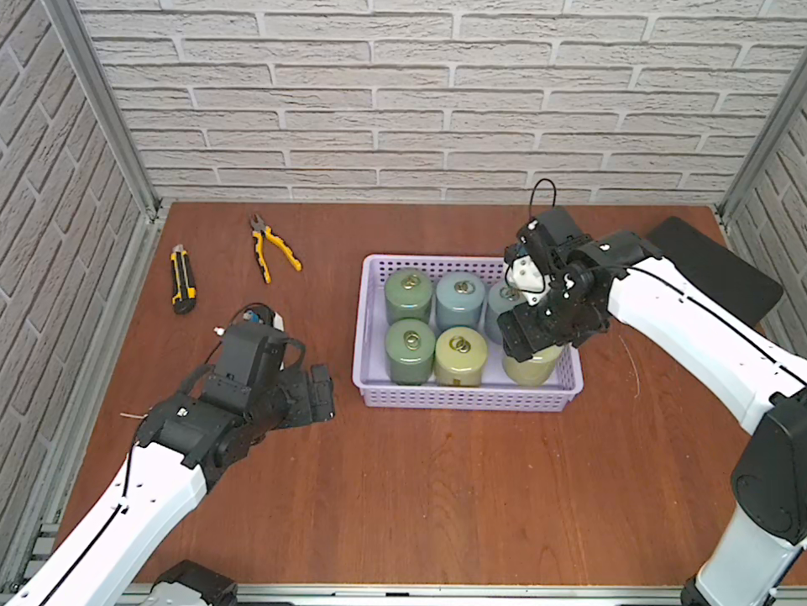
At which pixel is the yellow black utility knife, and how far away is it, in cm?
(184, 296), 106.8 cm
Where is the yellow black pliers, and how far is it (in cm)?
(261, 231), 116.4 cm
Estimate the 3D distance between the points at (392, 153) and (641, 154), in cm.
48.0
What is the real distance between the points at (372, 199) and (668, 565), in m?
0.816
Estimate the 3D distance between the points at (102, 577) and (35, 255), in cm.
60.7
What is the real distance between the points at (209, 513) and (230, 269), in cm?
43.8
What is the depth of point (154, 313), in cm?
106.0
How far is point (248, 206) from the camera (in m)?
1.228
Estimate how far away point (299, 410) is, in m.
0.711
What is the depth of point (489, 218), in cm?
122.0
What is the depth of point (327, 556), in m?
0.823
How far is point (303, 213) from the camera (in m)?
1.222
